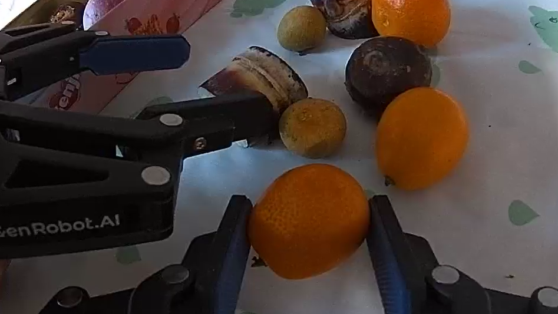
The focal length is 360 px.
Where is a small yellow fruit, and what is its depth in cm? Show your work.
Location: (313, 127)
Edge pixels: (279, 128), (346, 128)
Size in the image = 346 - 279 = 67 px
True size: about 2.8 cm
Distance = focal length * true size / size in the image = 360 * 2.8 / 67 = 15.0 cm
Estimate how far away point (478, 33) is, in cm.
20.0
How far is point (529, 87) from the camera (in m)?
0.165
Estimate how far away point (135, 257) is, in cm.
12.9
